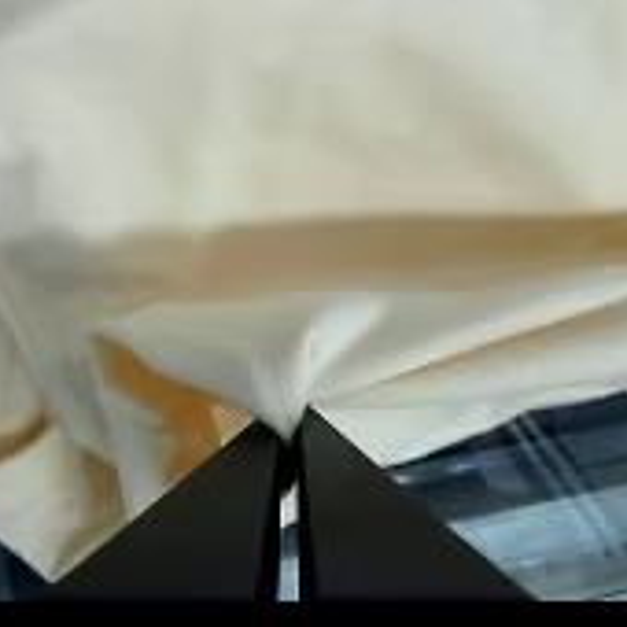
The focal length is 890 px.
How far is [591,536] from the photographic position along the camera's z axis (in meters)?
0.445

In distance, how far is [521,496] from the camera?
41.4 cm

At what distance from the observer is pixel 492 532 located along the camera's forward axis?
0.417 metres

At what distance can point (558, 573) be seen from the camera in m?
0.456

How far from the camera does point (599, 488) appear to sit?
425mm

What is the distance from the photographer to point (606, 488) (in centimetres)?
42.7

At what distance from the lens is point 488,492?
40.6 centimetres

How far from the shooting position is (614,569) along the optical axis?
0.472m

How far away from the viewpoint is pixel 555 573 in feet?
1.491
